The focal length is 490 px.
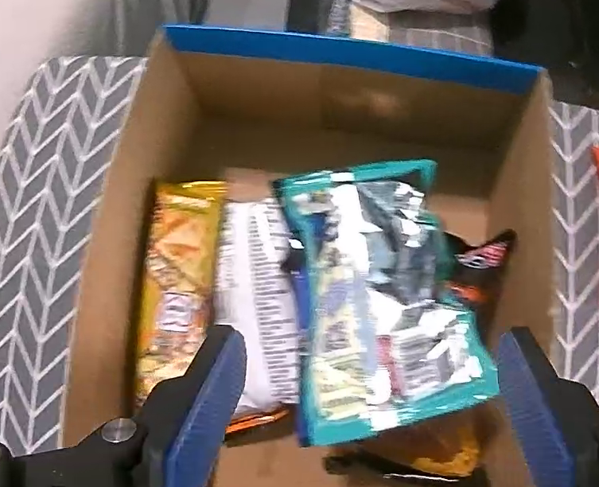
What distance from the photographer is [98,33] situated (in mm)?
808

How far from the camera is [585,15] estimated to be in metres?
0.541

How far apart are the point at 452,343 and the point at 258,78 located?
0.194m

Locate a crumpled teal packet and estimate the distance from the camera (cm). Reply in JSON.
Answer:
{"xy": [372, 300], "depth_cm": 22.6}

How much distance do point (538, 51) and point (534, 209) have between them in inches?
19.66

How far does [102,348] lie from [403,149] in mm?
240

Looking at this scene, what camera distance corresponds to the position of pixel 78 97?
14.87 inches

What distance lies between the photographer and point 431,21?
1.887 feet

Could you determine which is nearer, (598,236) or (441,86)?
(441,86)

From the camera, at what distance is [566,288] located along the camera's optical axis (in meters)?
0.310

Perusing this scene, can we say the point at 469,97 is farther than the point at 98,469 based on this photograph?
Yes

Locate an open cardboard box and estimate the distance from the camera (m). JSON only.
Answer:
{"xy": [348, 49], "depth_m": 0.251}

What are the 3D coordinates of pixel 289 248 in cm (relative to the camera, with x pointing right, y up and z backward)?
(-0.6, -0.3, -28.3)

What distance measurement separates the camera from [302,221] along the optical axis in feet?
0.925

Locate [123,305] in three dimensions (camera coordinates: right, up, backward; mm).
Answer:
(-101, -36, -266)

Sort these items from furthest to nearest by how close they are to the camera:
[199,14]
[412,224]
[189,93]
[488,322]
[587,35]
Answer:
[199,14] > [587,35] > [189,93] > [488,322] > [412,224]

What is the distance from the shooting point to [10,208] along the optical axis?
0.357 meters

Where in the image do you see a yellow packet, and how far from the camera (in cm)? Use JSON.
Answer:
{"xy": [177, 284], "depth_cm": 27.8}

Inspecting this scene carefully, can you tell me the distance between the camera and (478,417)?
269 millimetres

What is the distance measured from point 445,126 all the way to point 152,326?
22.4 cm
